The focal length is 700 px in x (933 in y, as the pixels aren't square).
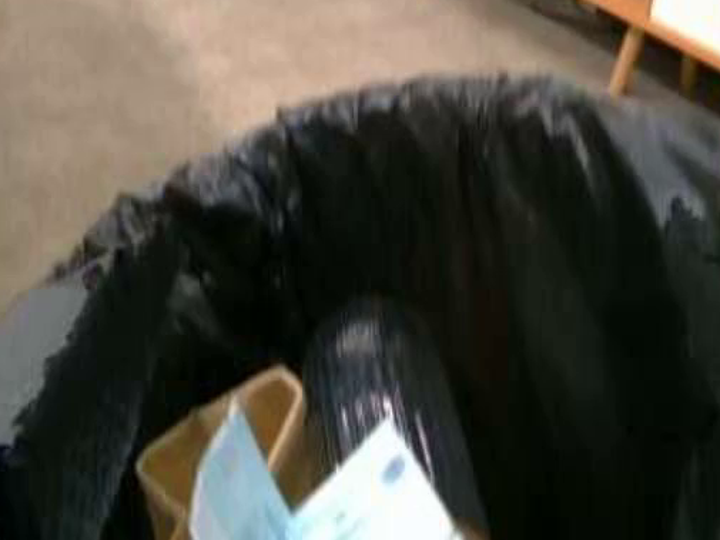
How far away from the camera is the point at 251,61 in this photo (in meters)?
1.576

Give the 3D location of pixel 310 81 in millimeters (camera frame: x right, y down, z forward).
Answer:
(-106, -304, 1498)

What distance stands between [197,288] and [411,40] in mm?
1528

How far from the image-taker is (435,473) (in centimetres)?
20.1

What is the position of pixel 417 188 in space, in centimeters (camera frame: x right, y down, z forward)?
(1.9, -2.0, 22.5)

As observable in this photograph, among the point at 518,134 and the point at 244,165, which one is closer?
the point at 518,134

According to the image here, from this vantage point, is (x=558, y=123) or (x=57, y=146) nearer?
(x=558, y=123)

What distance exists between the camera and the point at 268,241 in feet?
0.812

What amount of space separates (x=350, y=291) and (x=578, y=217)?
0.289 feet

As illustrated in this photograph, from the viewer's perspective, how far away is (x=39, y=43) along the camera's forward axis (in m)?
1.607

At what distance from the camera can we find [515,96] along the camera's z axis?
7.92 inches

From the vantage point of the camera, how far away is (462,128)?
0.211 meters

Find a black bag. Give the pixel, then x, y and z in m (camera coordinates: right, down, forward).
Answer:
[541, 312], at (0.054, 0.010, 0.207)

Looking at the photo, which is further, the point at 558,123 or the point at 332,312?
the point at 332,312

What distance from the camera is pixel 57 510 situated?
0.091 metres

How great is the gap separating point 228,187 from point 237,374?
5.6 cm

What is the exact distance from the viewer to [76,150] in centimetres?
124.7

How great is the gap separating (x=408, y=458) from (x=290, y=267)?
8.3 cm
